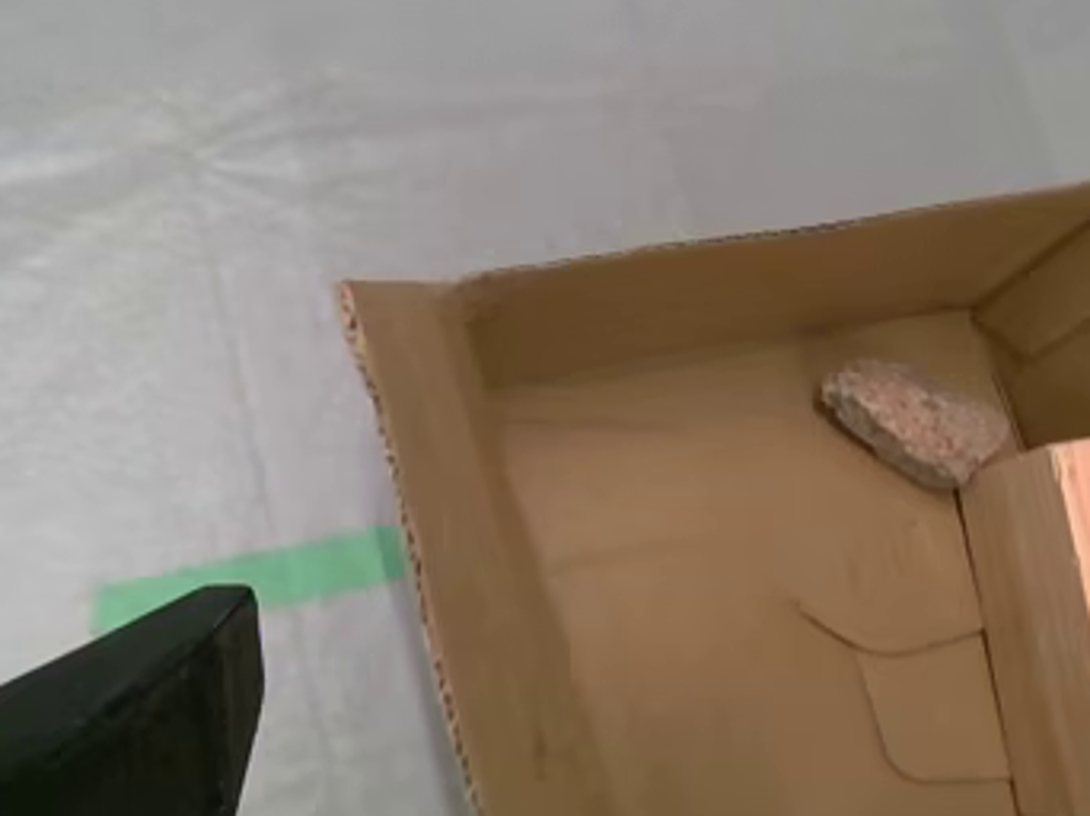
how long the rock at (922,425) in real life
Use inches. ~2.5 in
